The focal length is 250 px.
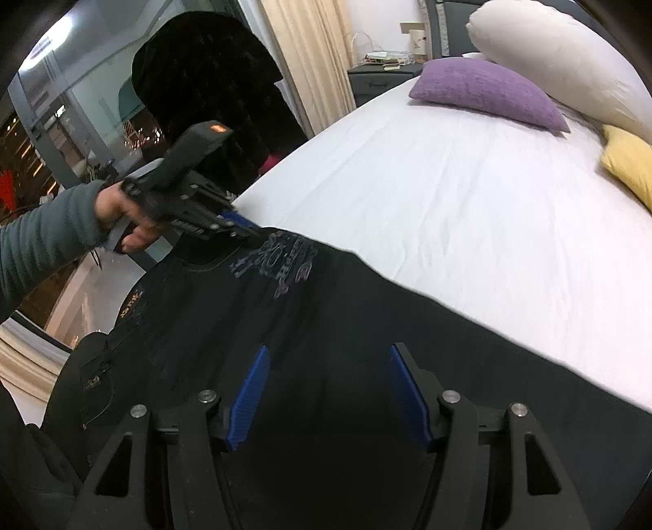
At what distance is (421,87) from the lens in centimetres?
40.3

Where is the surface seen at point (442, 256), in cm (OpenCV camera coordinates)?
(10.5, -2.3, 20.4)

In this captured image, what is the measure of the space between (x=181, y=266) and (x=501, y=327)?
13.78 inches

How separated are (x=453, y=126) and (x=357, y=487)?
49.5 centimetres

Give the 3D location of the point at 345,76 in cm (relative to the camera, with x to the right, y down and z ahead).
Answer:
(14.0, -132.0, 120.9)

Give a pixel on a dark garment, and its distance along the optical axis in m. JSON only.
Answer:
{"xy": [212, 89], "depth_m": 0.618}

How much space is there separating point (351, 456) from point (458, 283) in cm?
15.5

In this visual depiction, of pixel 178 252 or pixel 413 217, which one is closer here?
pixel 413 217

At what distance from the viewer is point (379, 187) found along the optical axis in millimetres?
277

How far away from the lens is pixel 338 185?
0.981 ft

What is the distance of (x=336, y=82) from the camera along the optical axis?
1215 mm

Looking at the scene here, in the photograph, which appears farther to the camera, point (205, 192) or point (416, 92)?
point (416, 92)

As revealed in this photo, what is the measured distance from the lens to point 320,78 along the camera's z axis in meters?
1.154

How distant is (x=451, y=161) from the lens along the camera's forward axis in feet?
0.907

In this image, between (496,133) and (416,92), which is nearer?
(496,133)

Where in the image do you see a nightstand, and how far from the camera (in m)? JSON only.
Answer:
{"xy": [378, 82], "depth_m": 1.182}

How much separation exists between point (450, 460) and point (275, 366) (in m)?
0.158

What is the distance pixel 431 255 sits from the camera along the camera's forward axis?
0.208m

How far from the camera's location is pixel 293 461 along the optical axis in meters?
0.141
